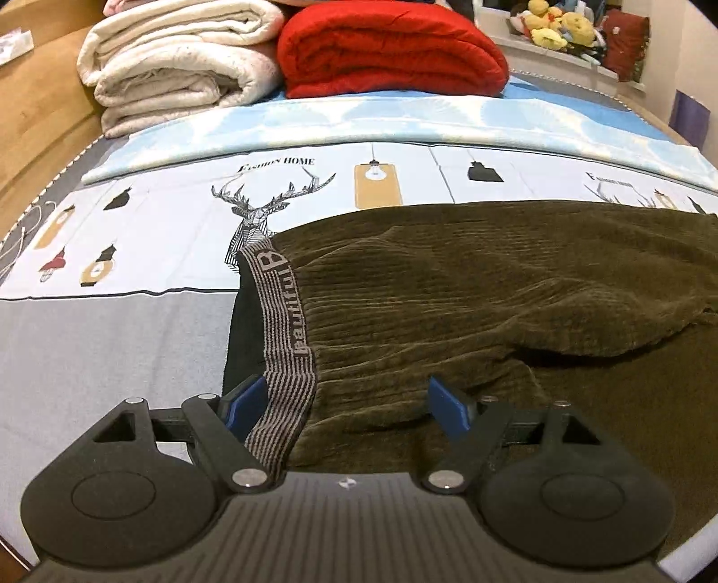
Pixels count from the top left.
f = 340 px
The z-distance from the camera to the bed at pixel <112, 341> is 0.286 meters.
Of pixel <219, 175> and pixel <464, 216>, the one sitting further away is pixel <219, 175>.
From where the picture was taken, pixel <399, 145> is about 0.512 meters away.
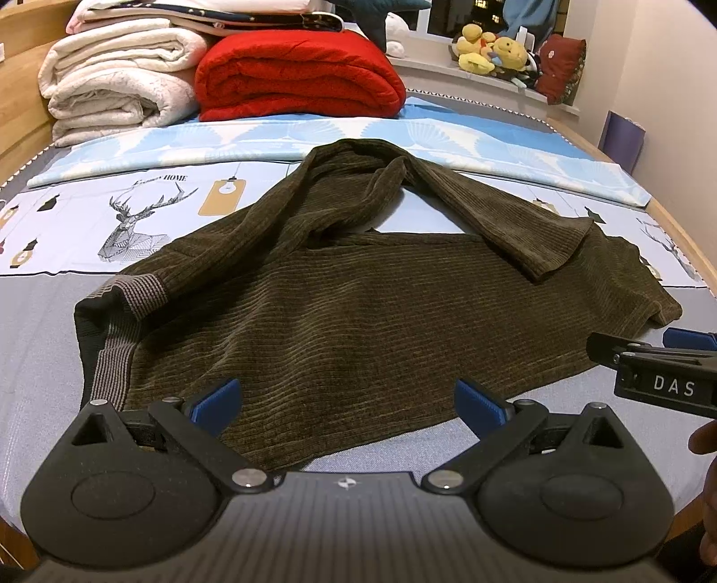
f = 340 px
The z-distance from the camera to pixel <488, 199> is 0.492 meters.
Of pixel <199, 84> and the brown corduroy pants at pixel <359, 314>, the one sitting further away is pixel <199, 84>.
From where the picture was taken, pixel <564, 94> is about 1.090 meters away.
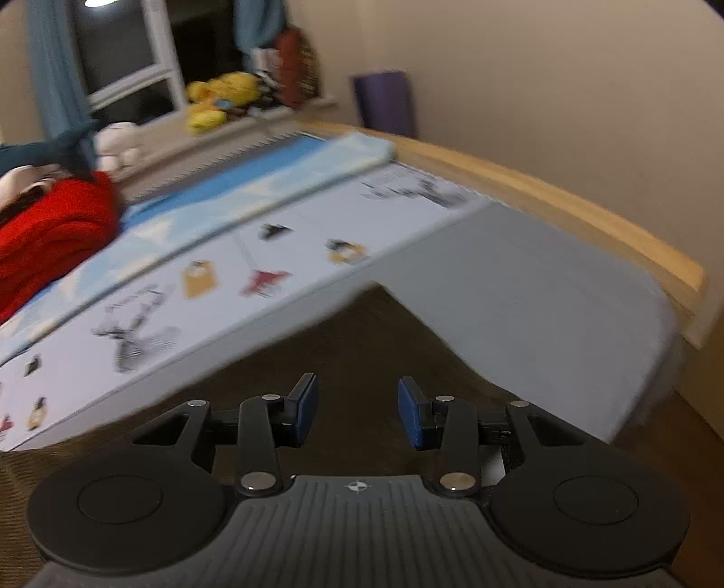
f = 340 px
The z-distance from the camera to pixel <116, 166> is 1.071 meters.
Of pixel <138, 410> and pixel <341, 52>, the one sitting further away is pixel <341, 52>.
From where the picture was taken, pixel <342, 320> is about 0.395 meters away.
